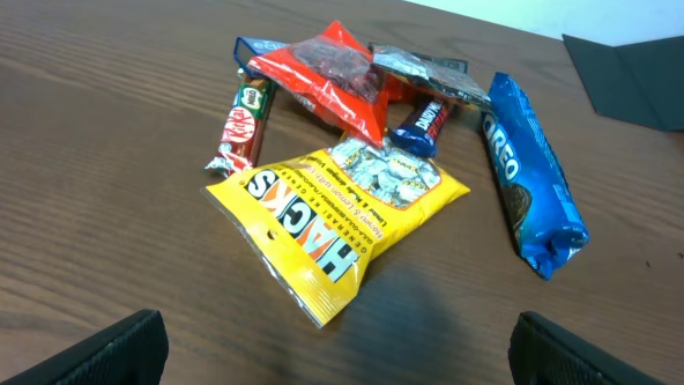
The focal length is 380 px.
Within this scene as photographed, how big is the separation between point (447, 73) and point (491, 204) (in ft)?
0.457

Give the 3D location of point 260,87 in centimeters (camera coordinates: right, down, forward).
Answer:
(-6.9, -8.9, 31.9)

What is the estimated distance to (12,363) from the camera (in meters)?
0.180

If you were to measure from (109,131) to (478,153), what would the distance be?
1.025 ft

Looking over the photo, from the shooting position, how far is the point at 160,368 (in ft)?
0.309

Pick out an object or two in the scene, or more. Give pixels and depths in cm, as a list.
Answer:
- KitKat (238, 126): 28.4 cm
- red bag (333, 74): 28.9 cm
- blue Oreo pack (532, 172): 27.7 cm

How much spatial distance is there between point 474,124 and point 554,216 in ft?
0.489

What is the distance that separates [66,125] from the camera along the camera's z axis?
28.7 centimetres

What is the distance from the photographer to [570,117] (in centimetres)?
41.4

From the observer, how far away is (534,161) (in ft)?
0.923

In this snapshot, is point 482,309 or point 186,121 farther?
point 186,121

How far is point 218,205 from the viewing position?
26.0 centimetres

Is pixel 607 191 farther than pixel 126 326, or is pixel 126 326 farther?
pixel 607 191

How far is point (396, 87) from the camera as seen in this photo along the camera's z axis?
34.2 cm

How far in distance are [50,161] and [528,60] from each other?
1.716 feet

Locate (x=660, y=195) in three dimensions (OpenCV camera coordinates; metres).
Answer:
(0.294, 0.003, 0.348)

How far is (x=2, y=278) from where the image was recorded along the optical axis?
0.675 ft
